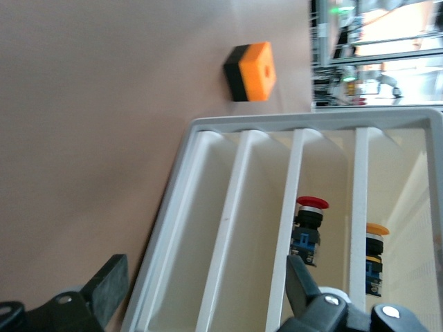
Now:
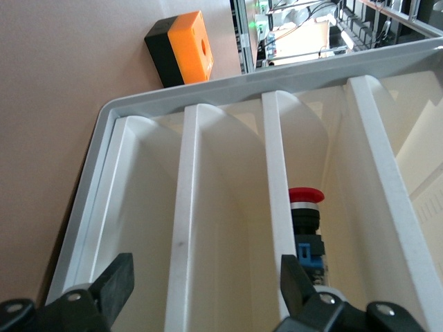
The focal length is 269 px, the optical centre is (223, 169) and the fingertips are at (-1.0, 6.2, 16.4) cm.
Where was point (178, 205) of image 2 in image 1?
[228, 196]
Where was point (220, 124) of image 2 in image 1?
[266, 143]
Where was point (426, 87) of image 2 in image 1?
[420, 139]
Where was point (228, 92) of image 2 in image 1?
[273, 125]
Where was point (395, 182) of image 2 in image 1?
[361, 207]
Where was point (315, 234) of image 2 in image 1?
[315, 229]
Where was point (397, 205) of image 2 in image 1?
[357, 222]
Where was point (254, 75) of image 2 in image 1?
[292, 116]
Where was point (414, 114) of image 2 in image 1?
[414, 156]
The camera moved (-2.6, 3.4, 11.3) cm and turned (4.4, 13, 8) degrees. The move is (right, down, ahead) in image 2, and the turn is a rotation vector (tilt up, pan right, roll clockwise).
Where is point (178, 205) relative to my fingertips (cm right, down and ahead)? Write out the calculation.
In image 1: (228, 196)
Lens distortion: small, but the shift is too small to rely on once the turn is undone
Depth: about 18.4 cm
Right of the camera = (x - centre x) * depth / focal length = (178 - 223) * 18.4 / 269 = -3.1 cm
Down from the camera = (y - centre y) * depth / focal length = (205 - 169) * 18.4 / 269 = 2.5 cm
Offset = (right, down, depth) - fingertips = (-3.1, 2.5, 18.4) - (-1.0, 6.2, 16.4) = (-2.1, -3.7, 2.0) cm
Would closing now pinch that exact spot? no
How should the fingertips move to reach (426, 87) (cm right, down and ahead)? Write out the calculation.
In image 1: (420, 139)
Lens distortion: small
With the camera's turn undone = (420, 139) rotated by (-4.4, -13, -8) degrees = (334, 142)
Disparity in x = 334 - 426 = -92 px
Pixels from centre = 334 - 223 = 111 px
Depth = (focal length * move right - pixels from centre * move ahead) / disparity = (269 * (-2.6) - 111 * 11.3) / (-92) = (-699.4 - 1254.3) / (-92) = -1953.7 / (-92) = 21.2 cm
Right of the camera: about 16.2 cm
Down from the camera: about -6.5 cm
Offset = (right, down, depth) - fingertips = (16.2, -6.5, 21.2) - (-1.0, 6.2, 16.4) = (17.2, -12.7, 4.8) cm
Would closing now pinch that exact spot? no
